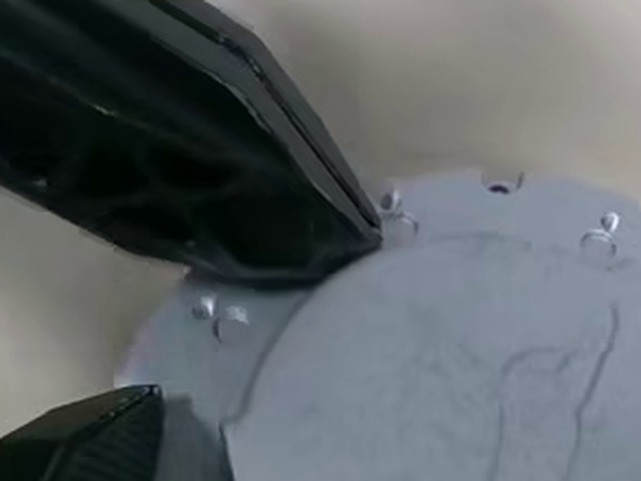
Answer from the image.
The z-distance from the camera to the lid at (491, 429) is 9.0 cm.
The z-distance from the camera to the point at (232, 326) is 10.8 cm.
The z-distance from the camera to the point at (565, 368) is 9.4 cm.
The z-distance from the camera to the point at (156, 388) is 9.7 cm.
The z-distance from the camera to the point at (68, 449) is 7.4 cm.
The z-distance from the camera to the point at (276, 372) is 9.7 cm.
